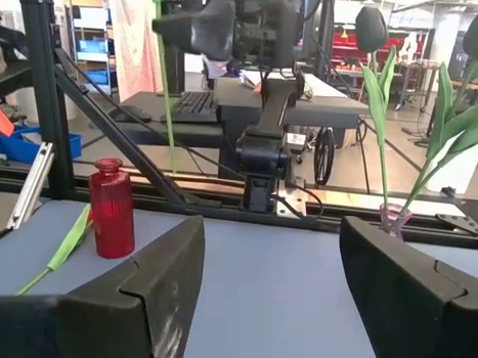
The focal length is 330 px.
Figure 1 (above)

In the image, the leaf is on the right.
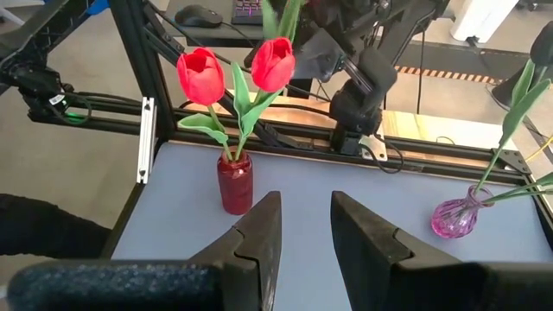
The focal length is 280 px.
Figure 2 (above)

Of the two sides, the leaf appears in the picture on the right.
